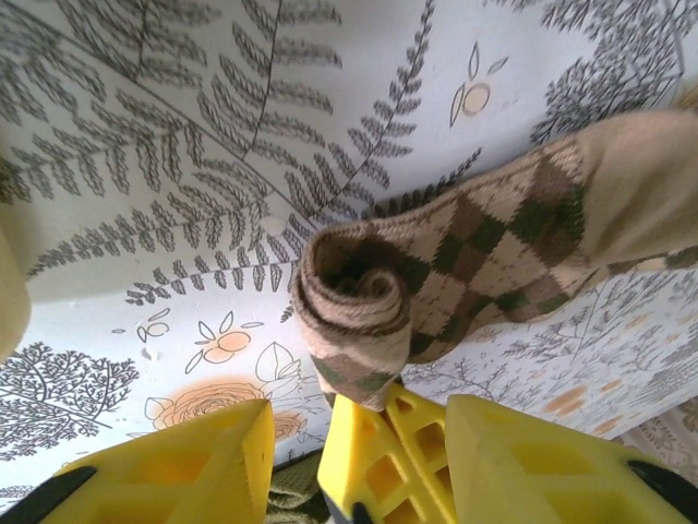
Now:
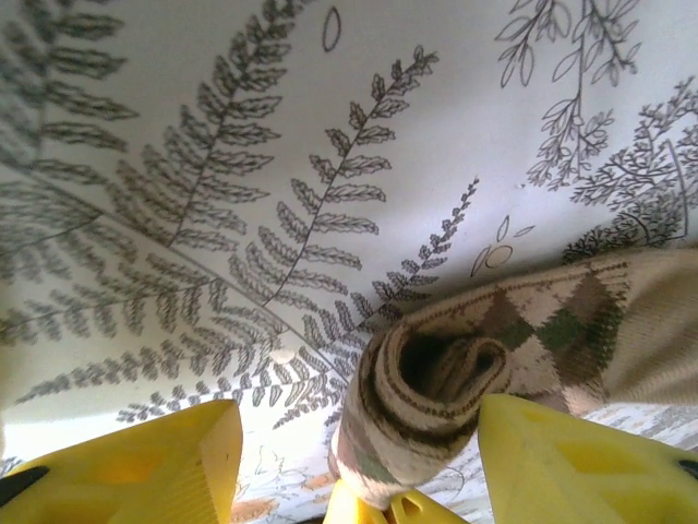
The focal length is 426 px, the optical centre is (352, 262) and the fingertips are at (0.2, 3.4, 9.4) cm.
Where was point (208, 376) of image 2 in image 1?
[204, 248]
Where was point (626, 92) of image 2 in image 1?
out of view
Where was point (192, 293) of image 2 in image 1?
[169, 141]
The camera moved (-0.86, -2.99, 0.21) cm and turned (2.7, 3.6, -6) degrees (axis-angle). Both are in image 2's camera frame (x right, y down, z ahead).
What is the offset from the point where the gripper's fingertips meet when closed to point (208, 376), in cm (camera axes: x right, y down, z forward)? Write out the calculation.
Same point in image 1: (204, 248)
Lens distortion: small
Without the rotation = (204, 248) rotated by (-2.7, -3.6, 6) degrees = (175, 251)
Shift in y = 251 - 376 = -125 px
Pixels from centre = 251 - 262 = -11 px
Depth = (focal length × move down - pixels from centre × move ahead) / shift = (426 × (-2.99) - (-11) × 0.21) / (-125) = (-1273.74 - (-2.31)) / (-125) = -1271.43 / (-125) = 10.2 cm
Right of the camera = (x - centre x) × depth / focal length = (208 - 352) × 10.2 / 426 = -3.4 cm
Down from the camera = (y - centre y) × depth / focal length = (376 - 262) × 10.2 / 426 = 2.7 cm
Offset = (right, down, depth) - fingertips = (-3.4, 2.7, 10.2) - (0.2, 3.4, 9.4) = (-3.6, -0.7, 0.8) cm
Between the fingers? maybe
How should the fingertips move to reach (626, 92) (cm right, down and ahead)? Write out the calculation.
Same point in image 1: out of view, so can't triangulate
Estimated depth ≈ 7.8 cm
Right of the camera = (x - centre x) × depth / focal length = (626 - 352) × 7.8 / 426 = 5.0 cm
Down from the camera = (y - centre y) × depth / focal length = (92 - 262) × 7.8 / 426 = -3.1 cm
Offset = (right, down, depth) - fingertips = (5.0, -3.1, 7.8) - (0.2, 3.4, 9.4) = (4.8, -6.5, -1.6) cm
Between the fingers? no
